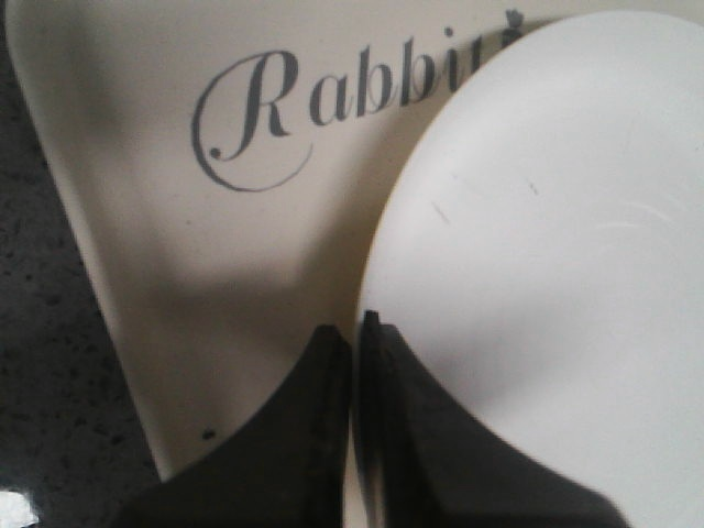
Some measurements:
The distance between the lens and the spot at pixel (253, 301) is 13.1 cm.
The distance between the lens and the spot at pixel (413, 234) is 14.5 cm.
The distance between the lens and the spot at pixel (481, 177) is 15.2 cm.
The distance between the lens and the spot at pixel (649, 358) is 17.1 cm.
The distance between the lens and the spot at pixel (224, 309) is 12.8 cm.
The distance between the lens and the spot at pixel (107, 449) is 11.8 cm.
